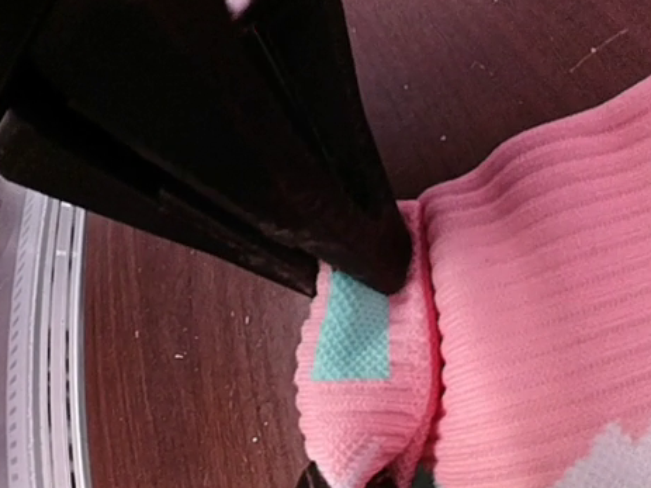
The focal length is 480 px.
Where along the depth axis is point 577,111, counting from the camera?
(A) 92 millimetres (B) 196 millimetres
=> (A) 92 millimetres
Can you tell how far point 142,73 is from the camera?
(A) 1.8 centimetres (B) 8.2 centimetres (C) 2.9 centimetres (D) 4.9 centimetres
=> (D) 4.9 centimetres
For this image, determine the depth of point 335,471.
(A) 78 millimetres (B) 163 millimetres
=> (A) 78 millimetres
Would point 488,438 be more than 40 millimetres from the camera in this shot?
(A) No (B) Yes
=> (B) Yes
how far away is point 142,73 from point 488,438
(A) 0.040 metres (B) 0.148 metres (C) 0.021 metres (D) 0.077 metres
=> (D) 0.077 metres
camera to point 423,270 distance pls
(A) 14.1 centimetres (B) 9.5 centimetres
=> (B) 9.5 centimetres
